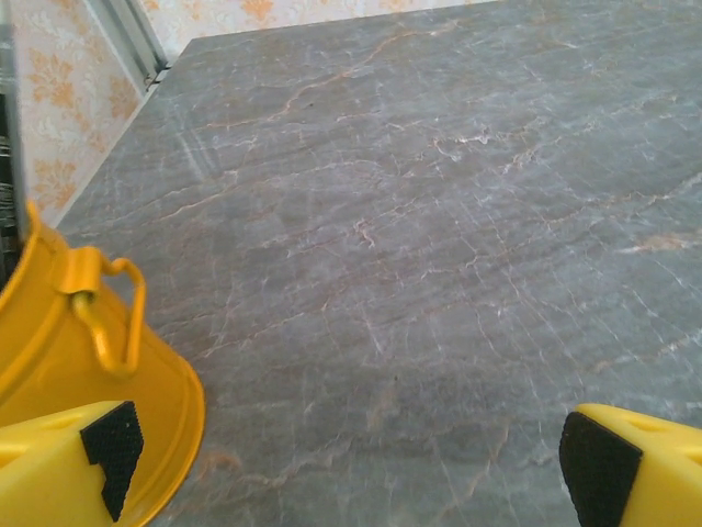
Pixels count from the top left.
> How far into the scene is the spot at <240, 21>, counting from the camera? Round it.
The estimated depth of the spot at <240, 21> from the camera is 46 centimeters.
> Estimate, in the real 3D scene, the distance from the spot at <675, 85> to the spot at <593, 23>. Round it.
The distance separating the spot at <675, 85> and the spot at <593, 23> is roughly 11 centimeters.
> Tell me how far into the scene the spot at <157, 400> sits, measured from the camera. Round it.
The camera is separated from the spot at <157, 400> by 16 centimeters.
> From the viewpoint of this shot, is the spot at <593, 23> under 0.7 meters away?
yes
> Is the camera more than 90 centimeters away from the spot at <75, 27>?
no
